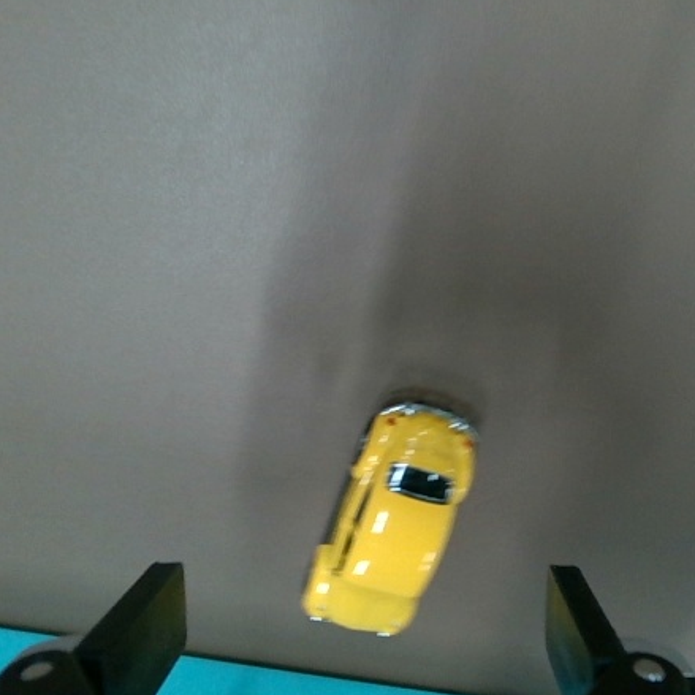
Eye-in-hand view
[request] fingertips to the car under 1.9 inches?
A) Yes
B) No
[reply] B) No
